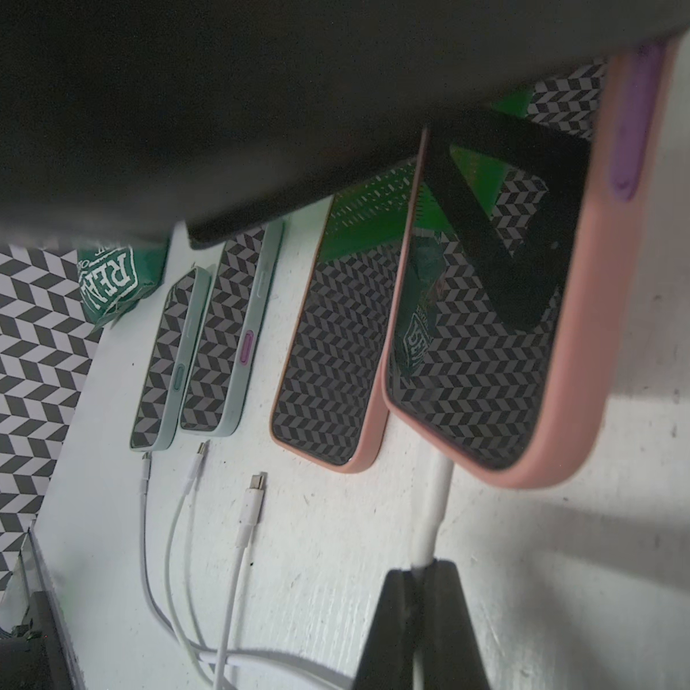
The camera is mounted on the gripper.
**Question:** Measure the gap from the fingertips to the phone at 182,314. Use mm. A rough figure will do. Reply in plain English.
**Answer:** Something like 253 millimetres.

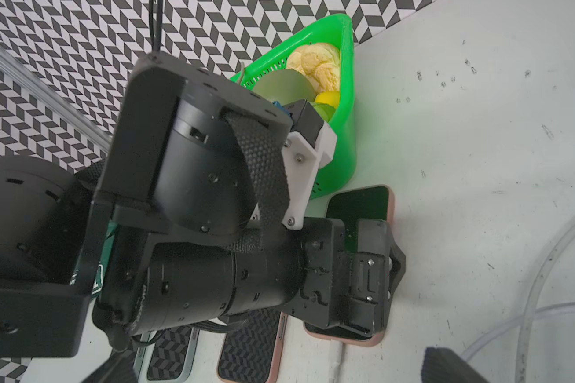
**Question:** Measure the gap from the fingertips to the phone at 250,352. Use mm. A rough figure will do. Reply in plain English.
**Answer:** Something like 212 millimetres.

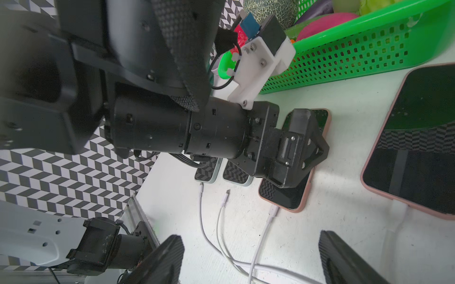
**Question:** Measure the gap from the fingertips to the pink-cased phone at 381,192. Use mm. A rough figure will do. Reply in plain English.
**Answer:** Something like 153 millimetres.

